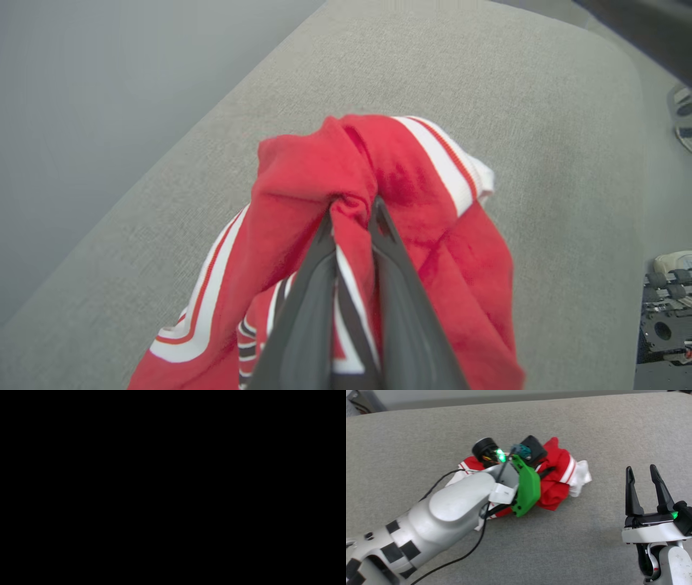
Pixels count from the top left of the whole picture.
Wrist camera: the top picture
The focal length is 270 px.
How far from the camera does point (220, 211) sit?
0.248 m

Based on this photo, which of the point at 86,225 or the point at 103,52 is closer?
the point at 103,52

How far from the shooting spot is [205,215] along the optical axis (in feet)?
0.811

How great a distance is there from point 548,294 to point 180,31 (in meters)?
0.587

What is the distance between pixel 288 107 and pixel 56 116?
31.6 cm

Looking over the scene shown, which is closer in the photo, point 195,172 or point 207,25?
point 195,172

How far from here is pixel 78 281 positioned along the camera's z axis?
0.228 m

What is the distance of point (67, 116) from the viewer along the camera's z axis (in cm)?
34.0

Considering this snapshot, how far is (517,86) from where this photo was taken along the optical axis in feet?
1.037

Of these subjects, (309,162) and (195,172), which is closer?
(309,162)

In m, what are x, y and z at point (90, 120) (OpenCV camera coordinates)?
(-0.369, -0.095, 0.368)

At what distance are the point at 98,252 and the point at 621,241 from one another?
49.3cm

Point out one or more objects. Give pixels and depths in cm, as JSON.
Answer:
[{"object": "shirt", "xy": [303, 162], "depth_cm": 9.3}]

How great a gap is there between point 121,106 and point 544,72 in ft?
1.982

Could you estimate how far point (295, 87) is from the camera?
337 millimetres

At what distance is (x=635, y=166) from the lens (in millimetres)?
273

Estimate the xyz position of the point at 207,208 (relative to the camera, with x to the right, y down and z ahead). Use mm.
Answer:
(-131, 21, 251)

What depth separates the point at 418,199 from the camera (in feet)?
0.310
